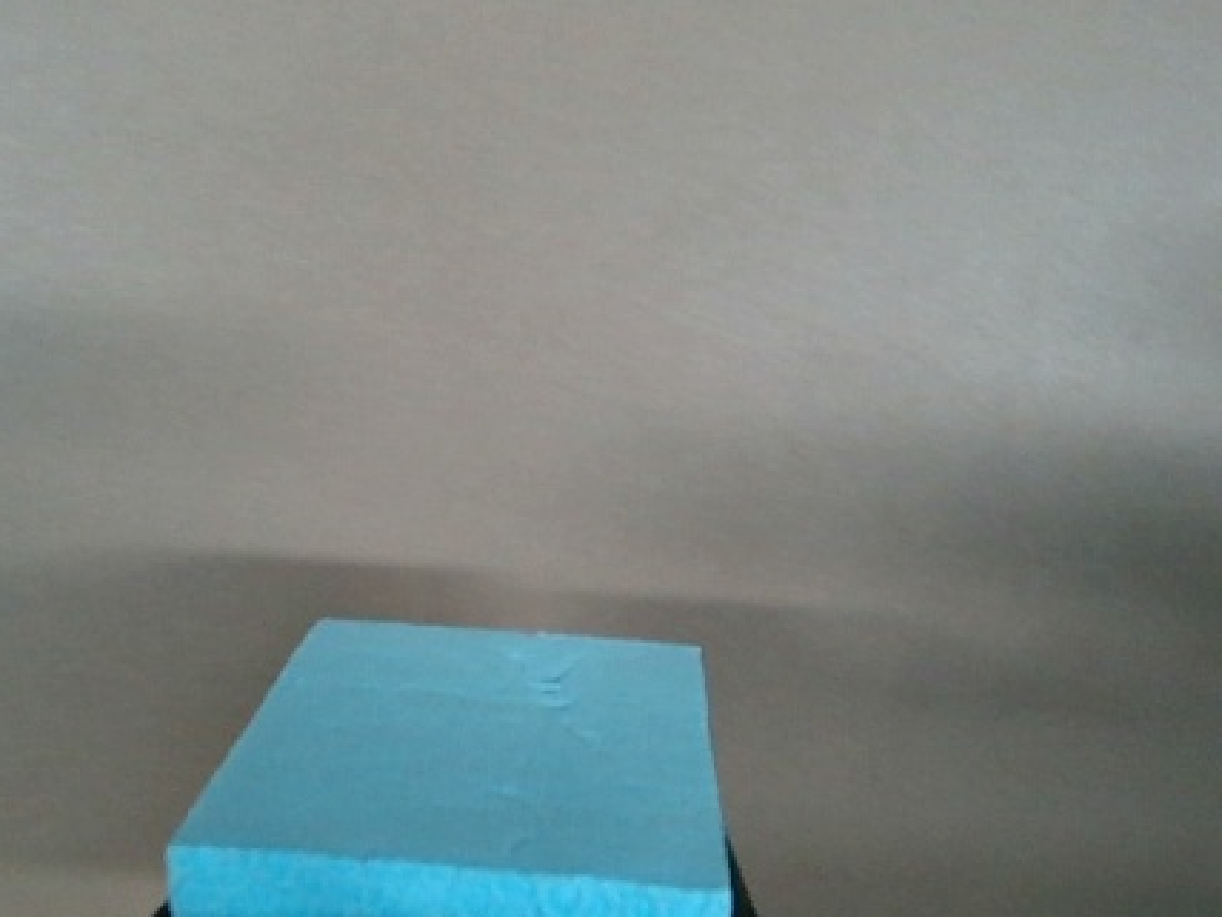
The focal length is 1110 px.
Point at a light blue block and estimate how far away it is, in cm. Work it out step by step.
Location: (452, 895)
Endpoints: (172, 889), (729, 889)
Size in pixels = 729 - 172 = 557 px
Physical size ≈ 5.9 cm
Distance = focal length · physical size / size in pixels = 1110 · 5.9 / 557 = 11.8 cm
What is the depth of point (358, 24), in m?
0.226
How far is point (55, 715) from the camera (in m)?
0.241
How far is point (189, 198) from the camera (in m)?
0.228
